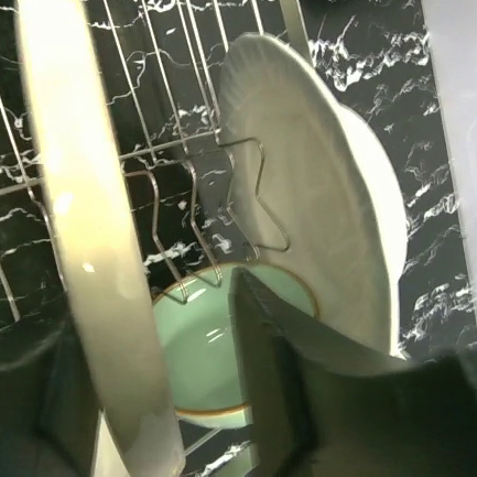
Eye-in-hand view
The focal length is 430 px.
<question>I need the approach-axis distance from the fingertips to the pale green bowl at column 206, row 362. (Unit: millimeters) No need to be exact. Just the number.</question>
<answer>15</answer>
<question>I need the approach-axis distance from the fingertips to the white plate at column 317, row 203. (Unit: millimeters) No need to be exact. Just the number.</question>
<answer>64</answer>
<question>Align with the white plate at column 317, row 203: left or right?</question>
<answer>right</answer>
<question>Is the pale green bowl at column 206, row 362 sitting left or right of the fingertips?</question>
<answer>right</answer>
